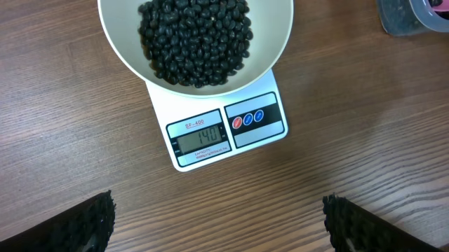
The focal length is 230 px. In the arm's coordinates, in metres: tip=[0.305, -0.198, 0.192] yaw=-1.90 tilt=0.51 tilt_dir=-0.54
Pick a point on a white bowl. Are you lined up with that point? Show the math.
White bowl: pixel (270, 15)
Where the gripper would land: (206, 159)
Gap right in the image ~ 0.063 m
Gap up in the image ~ 0.157 m
Image right, in the arm's axes = (cos(yaw), sin(yaw)) = (cos(-1.90), sin(-1.90)) = (-0.323, -0.946)
Image up, in the arm's axes = (-sin(yaw), cos(yaw)) = (0.946, -0.323)
Move = gap right * image right + gap up * image up = 0.063 * (-0.323, -0.946) + 0.157 * (0.946, -0.323) = (0.128, -0.110) m
Target = tip + move = (0.305, -0.198) + (0.128, -0.110) = (0.433, -0.308) m
Distance to move = sqrt(0.128**2 + (-0.110)**2) = 0.169 m
Lined up (within 0.02 m)? 0.169 >= 0.02, so no
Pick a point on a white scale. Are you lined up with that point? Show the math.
White scale: pixel (214, 128)
Where the gripper would land: (206, 159)
Gap right in the image ~ 0.009 m
Gap up in the image ~ 0.039 m
Image right, in the arm's axes = (cos(yaw), sin(yaw)) = (cos(-1.90), sin(-1.90)) = (-0.323, -0.946)
Image up, in the arm's axes = (-sin(yaw), cos(yaw)) = (0.946, -0.323)
Move = gap right * image right + gap up * image up = 0.009 * (-0.323, -0.946) + 0.039 * (0.946, -0.323) = (0.034, -0.021) m
Target = tip + move = (0.305, -0.198) + (0.034, -0.021) = (0.339, -0.219) m
Distance to move = sqrt(0.034**2 + (-0.021)**2) = 0.040 m
Lined up (within 0.02 m)? 0.040 >= 0.02, so no
